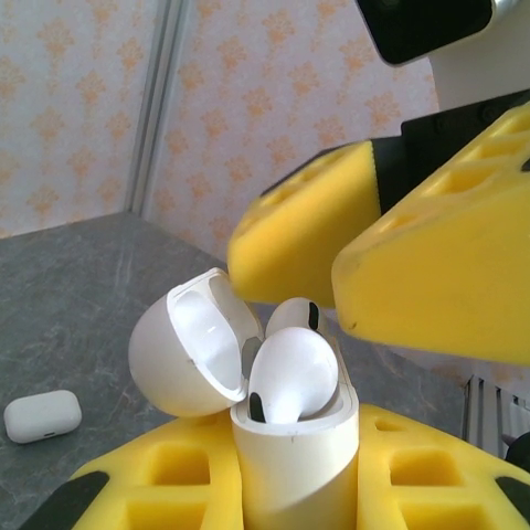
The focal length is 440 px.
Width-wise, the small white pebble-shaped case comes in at 0.041 m.
